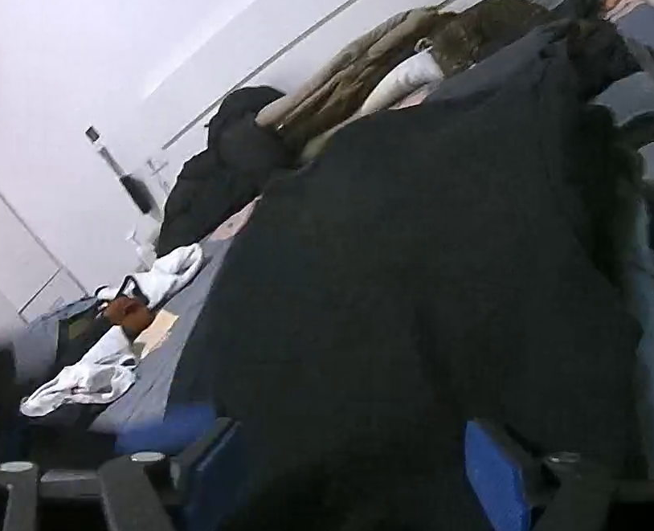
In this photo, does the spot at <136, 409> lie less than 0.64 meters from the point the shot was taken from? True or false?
False
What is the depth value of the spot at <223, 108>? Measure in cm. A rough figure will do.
178 centimeters
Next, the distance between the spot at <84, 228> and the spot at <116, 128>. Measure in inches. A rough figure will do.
24 inches
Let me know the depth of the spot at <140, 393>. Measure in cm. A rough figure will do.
99 centimeters
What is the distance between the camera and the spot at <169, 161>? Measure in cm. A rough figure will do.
224 centimeters
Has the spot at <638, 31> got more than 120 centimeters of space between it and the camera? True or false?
False
